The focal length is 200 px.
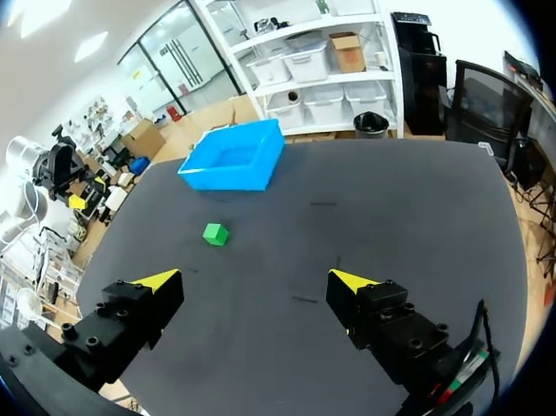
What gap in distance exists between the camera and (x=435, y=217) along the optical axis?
0.24 metres

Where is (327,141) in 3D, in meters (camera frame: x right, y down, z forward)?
(0.114, -0.149, 0.433)

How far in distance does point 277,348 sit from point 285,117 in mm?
1580

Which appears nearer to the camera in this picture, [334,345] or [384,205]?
[334,345]

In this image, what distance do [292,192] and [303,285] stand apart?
17.8 centimetres

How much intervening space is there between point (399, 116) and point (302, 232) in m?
1.38

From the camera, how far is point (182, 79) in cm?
310.4

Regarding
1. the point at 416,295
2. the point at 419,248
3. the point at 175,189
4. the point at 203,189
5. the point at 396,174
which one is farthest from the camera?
the point at 175,189

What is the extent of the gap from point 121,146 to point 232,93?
8.070ft

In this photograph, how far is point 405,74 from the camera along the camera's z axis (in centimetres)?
103.2

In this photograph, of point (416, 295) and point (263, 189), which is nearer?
point (416, 295)

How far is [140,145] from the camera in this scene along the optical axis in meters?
2.64

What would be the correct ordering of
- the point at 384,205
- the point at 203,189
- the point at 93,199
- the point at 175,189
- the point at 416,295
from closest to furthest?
the point at 416,295 → the point at 384,205 → the point at 203,189 → the point at 175,189 → the point at 93,199

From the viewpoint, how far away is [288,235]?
322 millimetres

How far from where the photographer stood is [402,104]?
1072 mm

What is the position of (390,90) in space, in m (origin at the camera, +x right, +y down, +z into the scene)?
(0.941, -0.945, 1.253)

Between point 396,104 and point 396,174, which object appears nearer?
point 396,174

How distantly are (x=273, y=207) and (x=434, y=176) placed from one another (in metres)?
0.31

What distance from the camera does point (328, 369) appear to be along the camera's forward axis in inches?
7.01

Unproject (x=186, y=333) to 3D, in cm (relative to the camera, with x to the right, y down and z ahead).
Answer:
(-14.7, 21.2, 26.1)

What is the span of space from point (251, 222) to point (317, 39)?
58.09 inches

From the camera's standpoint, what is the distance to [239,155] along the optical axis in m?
0.52

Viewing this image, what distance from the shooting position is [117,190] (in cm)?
203.5
